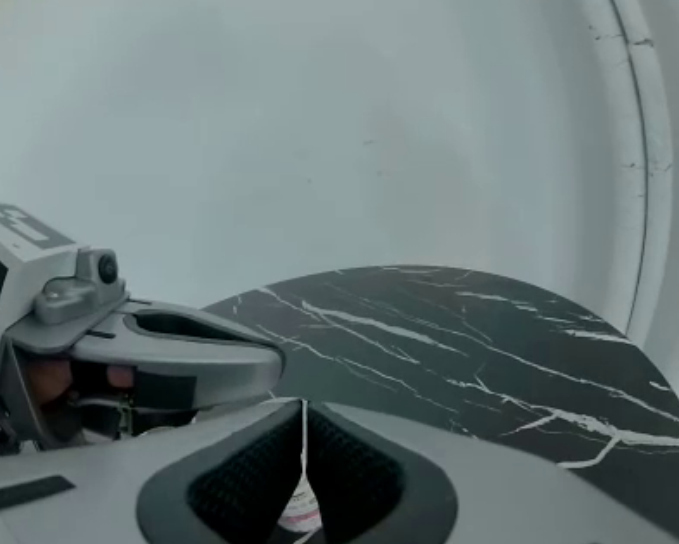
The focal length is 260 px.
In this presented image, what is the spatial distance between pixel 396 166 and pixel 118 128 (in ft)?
2.482

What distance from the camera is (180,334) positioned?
133 millimetres

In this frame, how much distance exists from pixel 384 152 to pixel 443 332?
0.430 m

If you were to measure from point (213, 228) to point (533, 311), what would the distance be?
675mm

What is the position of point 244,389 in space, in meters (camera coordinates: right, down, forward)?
(-0.044, 0.056, 0.112)

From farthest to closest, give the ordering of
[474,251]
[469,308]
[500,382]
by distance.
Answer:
[474,251]
[469,308]
[500,382]

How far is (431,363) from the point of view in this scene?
0.265 m

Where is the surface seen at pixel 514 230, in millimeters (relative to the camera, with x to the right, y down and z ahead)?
(445, -106, 608)

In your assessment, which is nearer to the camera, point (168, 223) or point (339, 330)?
point (339, 330)

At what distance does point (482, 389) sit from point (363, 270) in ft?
1.322

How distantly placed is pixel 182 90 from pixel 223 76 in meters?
0.116

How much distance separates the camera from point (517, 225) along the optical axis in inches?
23.78

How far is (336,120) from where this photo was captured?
0.543 metres

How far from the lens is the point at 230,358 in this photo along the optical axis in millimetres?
110

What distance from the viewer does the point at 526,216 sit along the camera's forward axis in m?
0.596

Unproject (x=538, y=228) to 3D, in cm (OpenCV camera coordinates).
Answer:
(52.1, -11.3, 60.4)

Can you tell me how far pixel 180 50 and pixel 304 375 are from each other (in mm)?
793

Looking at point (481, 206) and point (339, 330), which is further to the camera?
point (481, 206)

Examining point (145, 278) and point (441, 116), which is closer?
point (441, 116)

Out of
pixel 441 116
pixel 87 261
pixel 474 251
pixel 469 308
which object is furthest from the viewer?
pixel 474 251

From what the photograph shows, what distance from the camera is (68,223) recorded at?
1.974ft

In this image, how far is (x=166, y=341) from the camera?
10.5cm

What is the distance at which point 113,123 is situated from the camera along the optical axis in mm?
516
